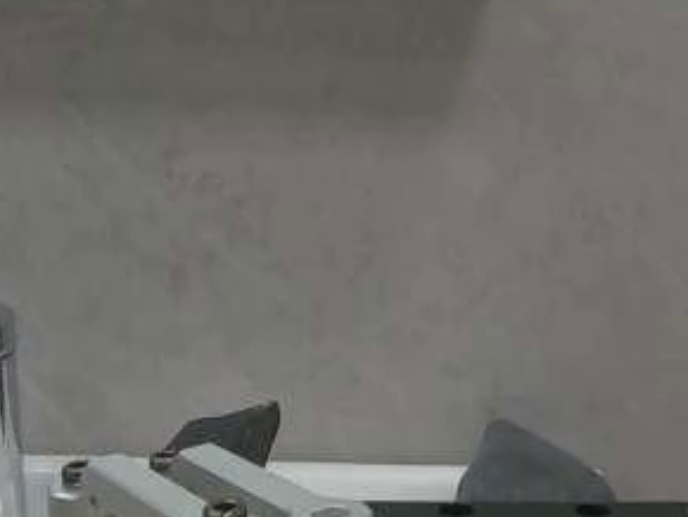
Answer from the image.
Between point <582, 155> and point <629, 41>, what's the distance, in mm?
That's roughly 85mm.
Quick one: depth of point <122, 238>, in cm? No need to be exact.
Estimated at 67cm.
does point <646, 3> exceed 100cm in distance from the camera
no
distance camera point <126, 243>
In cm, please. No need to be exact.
About 67cm from the camera.
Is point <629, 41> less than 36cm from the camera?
no
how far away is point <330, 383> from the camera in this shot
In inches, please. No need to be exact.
27in, roughly.
